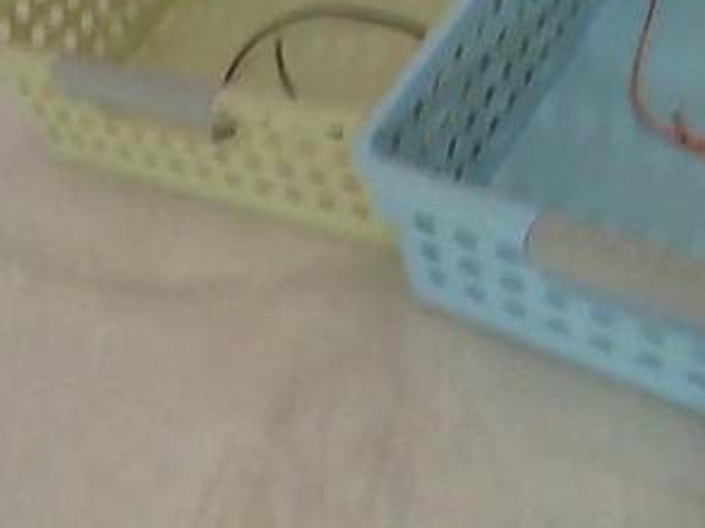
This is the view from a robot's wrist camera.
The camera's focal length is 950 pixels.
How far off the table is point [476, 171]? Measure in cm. 1.7
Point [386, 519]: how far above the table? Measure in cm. 0.0
